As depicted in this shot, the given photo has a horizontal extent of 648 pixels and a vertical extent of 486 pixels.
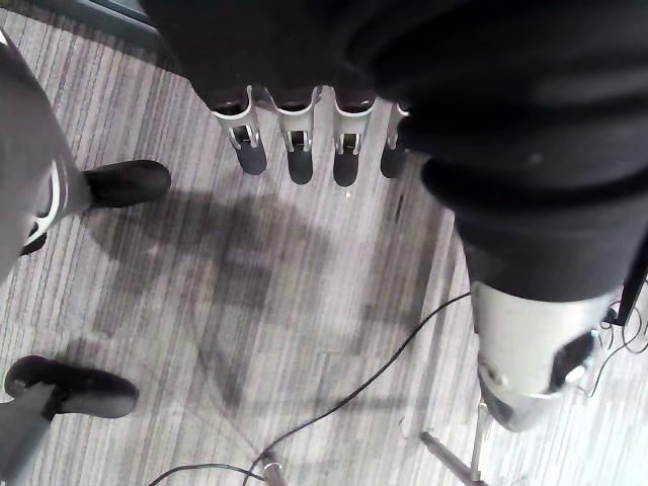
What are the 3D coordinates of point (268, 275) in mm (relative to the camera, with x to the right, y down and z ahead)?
(-134, 48, 636)

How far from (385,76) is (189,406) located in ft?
2.301

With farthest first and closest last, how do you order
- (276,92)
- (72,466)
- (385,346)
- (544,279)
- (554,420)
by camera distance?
(554,420) → (385,346) → (72,466) → (276,92) → (544,279)

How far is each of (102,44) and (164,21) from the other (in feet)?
1.971

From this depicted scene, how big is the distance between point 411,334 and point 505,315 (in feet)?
2.437

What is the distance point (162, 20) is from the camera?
6.6 centimetres

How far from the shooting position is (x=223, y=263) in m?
0.599

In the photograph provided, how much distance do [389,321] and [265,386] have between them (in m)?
0.320

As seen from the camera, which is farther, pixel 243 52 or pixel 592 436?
pixel 592 436

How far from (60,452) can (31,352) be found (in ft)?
0.604

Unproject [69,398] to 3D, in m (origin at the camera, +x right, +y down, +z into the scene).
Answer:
(-0.436, 0.240, 0.506)

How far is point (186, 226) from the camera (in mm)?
568

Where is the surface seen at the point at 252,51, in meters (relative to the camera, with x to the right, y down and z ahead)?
(-0.019, -0.048, 0.074)

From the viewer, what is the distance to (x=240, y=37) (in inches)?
2.74

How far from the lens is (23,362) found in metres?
0.499

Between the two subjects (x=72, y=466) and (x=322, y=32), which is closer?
(x=322, y=32)

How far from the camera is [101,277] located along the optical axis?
531 mm

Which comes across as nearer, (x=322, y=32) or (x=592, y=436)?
(x=322, y=32)

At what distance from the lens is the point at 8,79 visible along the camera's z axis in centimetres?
20.8

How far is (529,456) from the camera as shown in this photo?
100.4 centimetres

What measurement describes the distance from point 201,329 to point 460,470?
2.334ft

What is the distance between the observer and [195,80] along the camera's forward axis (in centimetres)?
8.7

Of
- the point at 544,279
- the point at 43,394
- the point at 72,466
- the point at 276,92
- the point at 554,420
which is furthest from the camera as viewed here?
the point at 554,420
